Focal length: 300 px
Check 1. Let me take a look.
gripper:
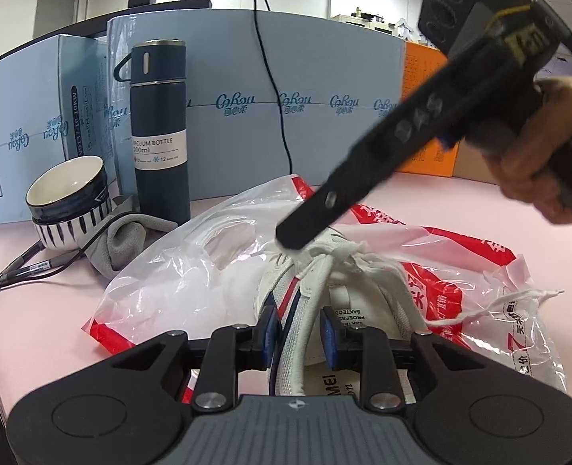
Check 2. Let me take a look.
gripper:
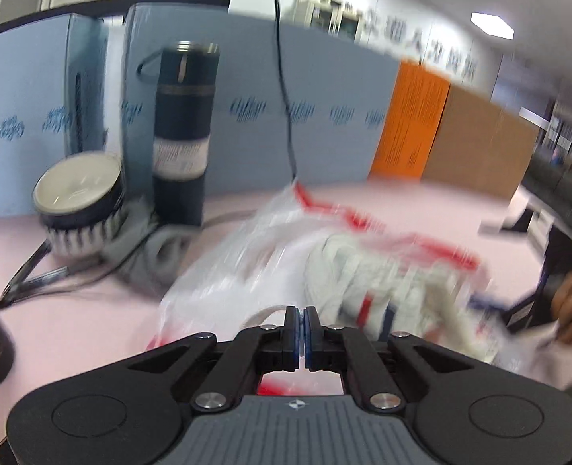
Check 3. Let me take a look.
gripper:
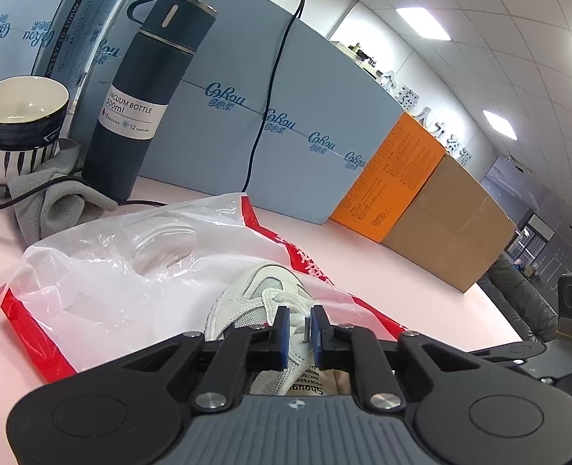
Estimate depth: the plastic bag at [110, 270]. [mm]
192 mm.
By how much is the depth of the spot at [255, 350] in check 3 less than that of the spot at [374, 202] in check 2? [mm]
451 mm.
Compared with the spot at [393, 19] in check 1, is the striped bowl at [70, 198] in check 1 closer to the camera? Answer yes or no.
Yes.
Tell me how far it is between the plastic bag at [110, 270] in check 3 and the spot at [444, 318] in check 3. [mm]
614 mm.
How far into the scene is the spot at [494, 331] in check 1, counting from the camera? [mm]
203 mm.
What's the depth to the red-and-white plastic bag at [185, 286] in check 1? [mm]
236 mm.
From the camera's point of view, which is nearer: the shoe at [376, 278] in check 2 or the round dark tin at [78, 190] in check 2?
The shoe.
